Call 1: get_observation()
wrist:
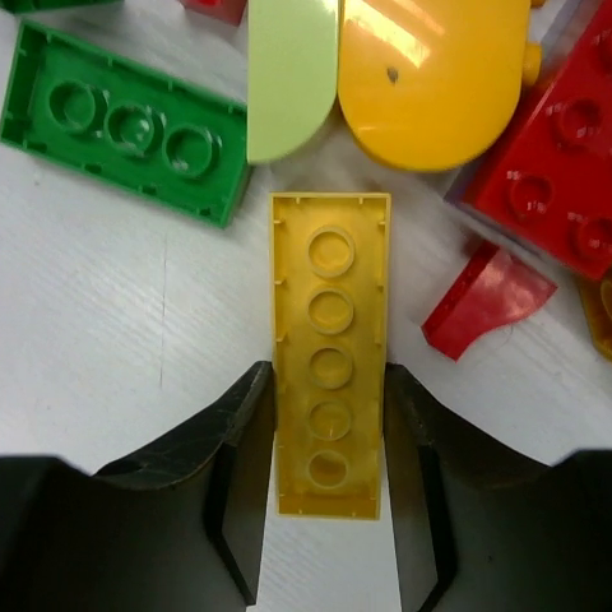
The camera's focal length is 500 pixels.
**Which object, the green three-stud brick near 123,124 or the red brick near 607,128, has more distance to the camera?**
the green three-stud brick

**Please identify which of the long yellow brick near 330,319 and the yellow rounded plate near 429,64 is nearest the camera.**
the yellow rounded plate

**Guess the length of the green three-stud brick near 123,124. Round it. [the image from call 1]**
about 0.06 meters

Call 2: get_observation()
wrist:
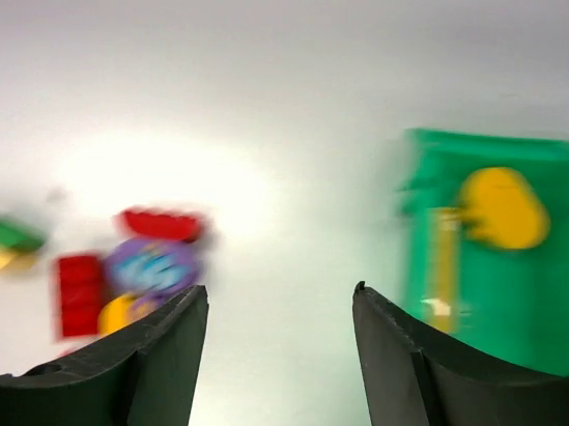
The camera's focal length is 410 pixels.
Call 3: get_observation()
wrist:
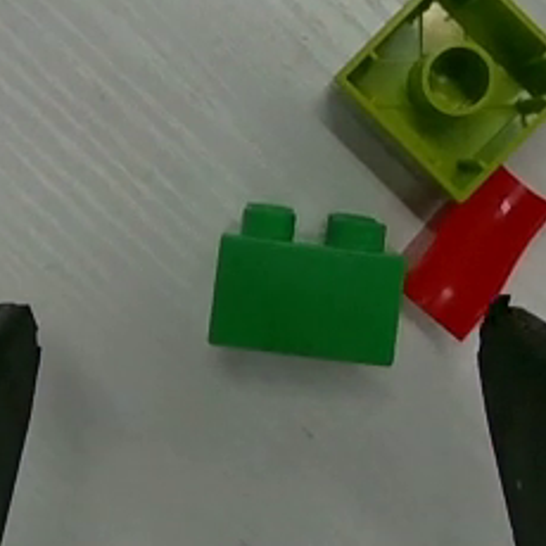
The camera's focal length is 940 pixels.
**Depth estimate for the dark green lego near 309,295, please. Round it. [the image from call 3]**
about 0.16 meters

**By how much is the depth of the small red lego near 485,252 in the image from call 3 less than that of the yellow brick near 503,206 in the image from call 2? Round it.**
0.12 meters

